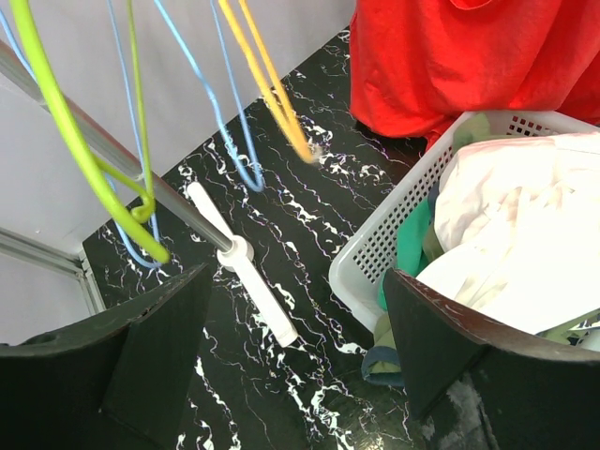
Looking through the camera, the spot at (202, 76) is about 66.3 centimeters away.
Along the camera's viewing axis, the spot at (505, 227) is 31.1 centimeters out.
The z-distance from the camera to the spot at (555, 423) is 5.3 centimeters.
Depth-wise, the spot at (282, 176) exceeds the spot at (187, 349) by 55.6 centimeters.
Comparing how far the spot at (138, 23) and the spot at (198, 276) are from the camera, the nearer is the spot at (198, 276).
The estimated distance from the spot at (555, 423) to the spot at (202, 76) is 71.7 centimeters.
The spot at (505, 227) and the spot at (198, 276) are 27.8 centimeters apart.
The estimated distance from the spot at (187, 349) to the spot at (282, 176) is 57.3 centimeters.
